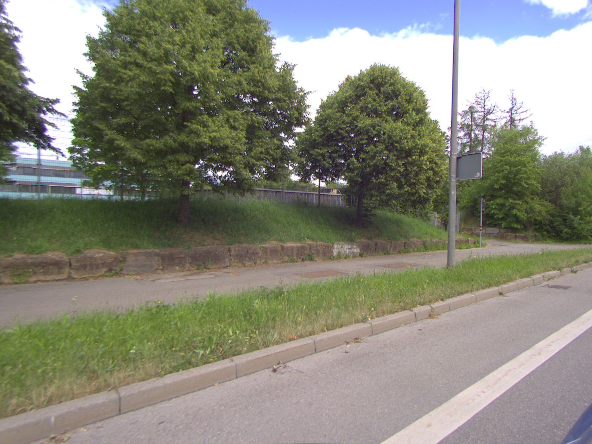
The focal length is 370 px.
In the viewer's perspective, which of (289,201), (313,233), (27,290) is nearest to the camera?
(27,290)

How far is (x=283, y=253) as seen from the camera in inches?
539

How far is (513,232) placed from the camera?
88.0 ft

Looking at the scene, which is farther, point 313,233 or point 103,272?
point 313,233

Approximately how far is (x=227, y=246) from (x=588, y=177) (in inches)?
1106

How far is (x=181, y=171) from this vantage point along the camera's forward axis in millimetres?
10279

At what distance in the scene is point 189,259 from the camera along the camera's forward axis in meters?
11.6

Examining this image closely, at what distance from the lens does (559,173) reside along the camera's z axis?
28.2 metres

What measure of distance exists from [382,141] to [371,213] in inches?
134

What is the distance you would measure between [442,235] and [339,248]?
860cm

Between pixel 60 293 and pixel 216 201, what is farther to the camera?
pixel 216 201

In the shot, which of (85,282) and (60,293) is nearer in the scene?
(60,293)

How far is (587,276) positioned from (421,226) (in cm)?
1214

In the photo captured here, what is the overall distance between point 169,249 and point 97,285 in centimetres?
264

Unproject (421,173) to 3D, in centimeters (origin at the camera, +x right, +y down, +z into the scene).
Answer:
(531, -195, 1524)

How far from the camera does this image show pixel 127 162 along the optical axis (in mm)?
10317

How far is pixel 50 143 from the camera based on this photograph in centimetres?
1275

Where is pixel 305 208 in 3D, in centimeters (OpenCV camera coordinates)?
(50, -65, 1830)

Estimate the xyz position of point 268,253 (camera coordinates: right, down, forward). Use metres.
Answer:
(-0.98, 1.10, 13.34)

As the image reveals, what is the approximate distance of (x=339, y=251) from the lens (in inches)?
608

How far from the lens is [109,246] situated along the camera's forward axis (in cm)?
1081

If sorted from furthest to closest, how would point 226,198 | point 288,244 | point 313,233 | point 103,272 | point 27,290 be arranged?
1. point 226,198
2. point 313,233
3. point 288,244
4. point 103,272
5. point 27,290

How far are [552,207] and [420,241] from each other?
51.7 feet
